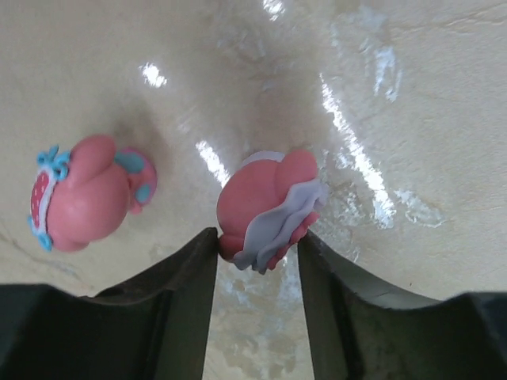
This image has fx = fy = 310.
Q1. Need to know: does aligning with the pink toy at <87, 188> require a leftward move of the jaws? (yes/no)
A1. yes

